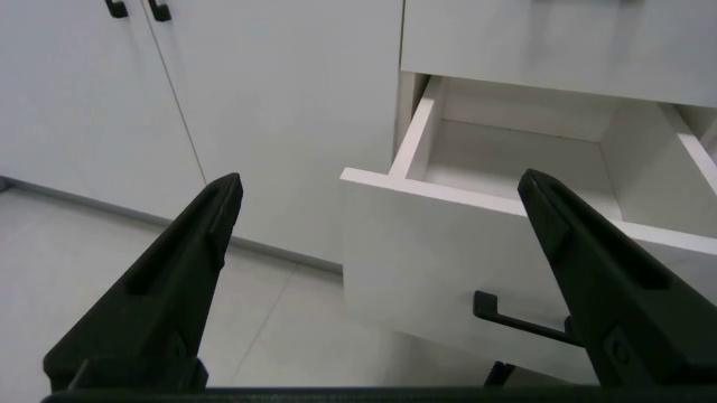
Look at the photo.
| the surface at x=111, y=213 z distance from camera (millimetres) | 939 |
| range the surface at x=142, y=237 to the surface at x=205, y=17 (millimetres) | 600 |
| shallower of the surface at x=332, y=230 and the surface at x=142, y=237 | surface at x=332, y=230 |
